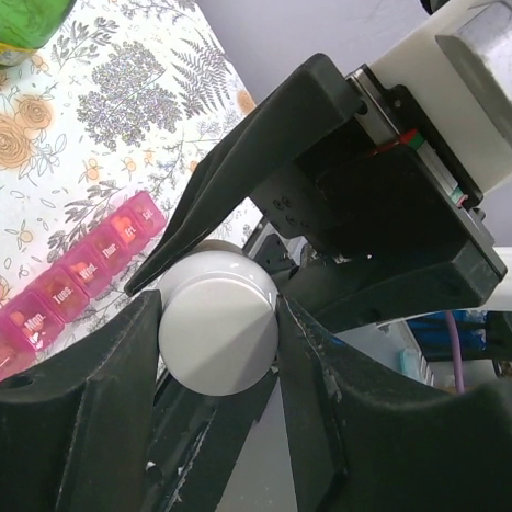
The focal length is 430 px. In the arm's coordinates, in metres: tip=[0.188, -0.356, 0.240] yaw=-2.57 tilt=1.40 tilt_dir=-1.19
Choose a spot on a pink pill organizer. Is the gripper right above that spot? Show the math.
Pink pill organizer: pixel (3, 339)
Where the gripper would land: (218, 304)
Gap right in the image ≈ 0.006 m (measured parallel to the ground, though from here the point appears left of the landing spot)
Gap up in the image ≈ 0.019 m (measured parallel to the ground, though from here the point appears below the landing spot)
Image right, in the arm's axes = (cos(yaw), sin(yaw)) = (cos(-2.57), sin(-2.57)) = (-0.841, -0.541)
Image up, in the arm's axes = (-sin(yaw), cos(yaw)) = (0.541, -0.841)
Move = gap right × image right + gap up × image up = 0.006 × (-0.841, -0.541) + 0.019 × (0.541, -0.841) = (0.005, -0.019) m
Goal = tip + move = (0.188, -0.356) + (0.005, -0.019) = (0.193, -0.375) m
Distance to move = √(0.005² + (-0.019)²) = 0.01965 m
Lined up (within 0.02 m)? 0.01965 < 0.02, so yes
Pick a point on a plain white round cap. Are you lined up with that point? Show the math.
Plain white round cap: pixel (217, 331)
Where the gripper would land: (218, 304)
Gap right in the image ≈ -0.008 m
Gap up in the image ≈ -0.012 m
Image right, in the arm's axes = (cos(yaw), sin(yaw)) = (cos(-2.57), sin(-2.57)) = (-0.841, -0.541)
Image up, in the arm's axes = (-sin(yaw), cos(yaw)) = (0.541, -0.841)
Move = gap right × image right + gap up × image up = -0.008 × (-0.841, -0.541) + (-0.012) × (0.541, -0.841) = (0.000, 0.014) m
Goal = tip + move = (0.188, -0.356) + (0.000, 0.014) = (0.188, -0.342) m
Distance to move = √(0.000² + 0.014²) = 0.014 m
Lined up (within 0.02 m)? 0.014 < 0.02, so yes
